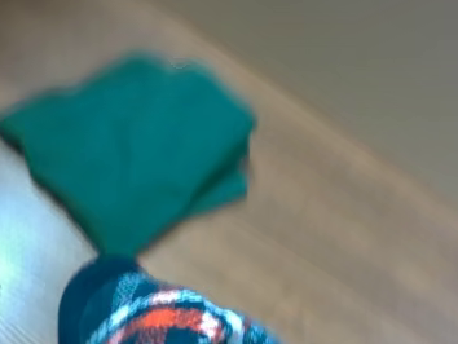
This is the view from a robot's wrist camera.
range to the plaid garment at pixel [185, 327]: 9.1 cm
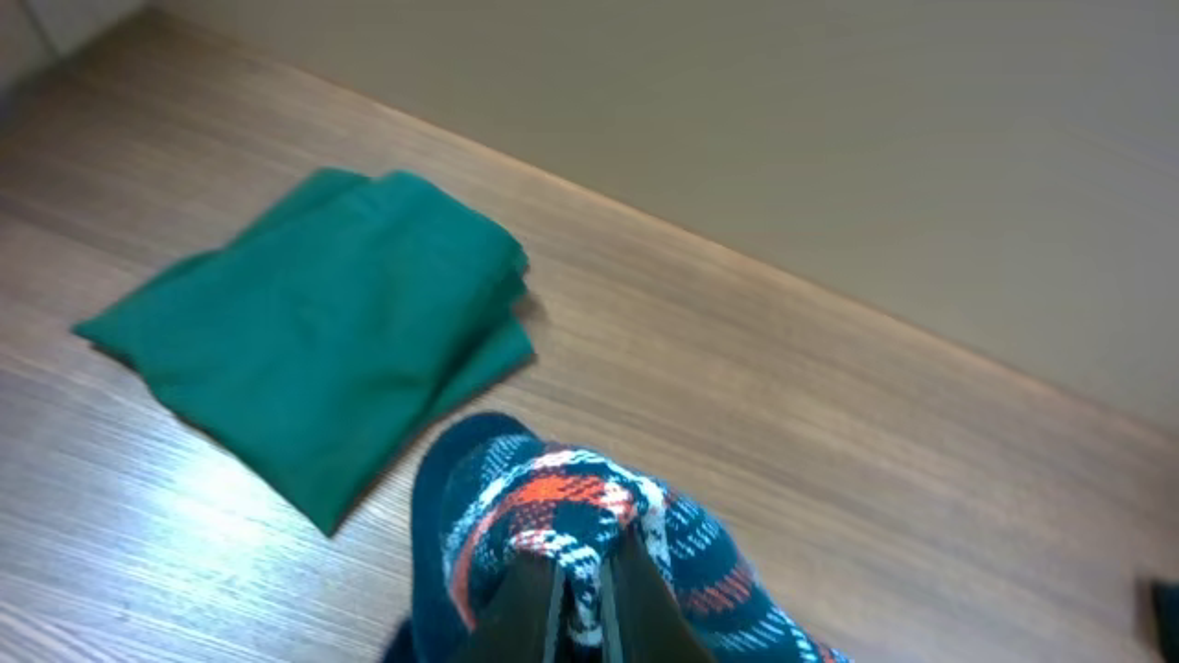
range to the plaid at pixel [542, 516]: 8.8 cm
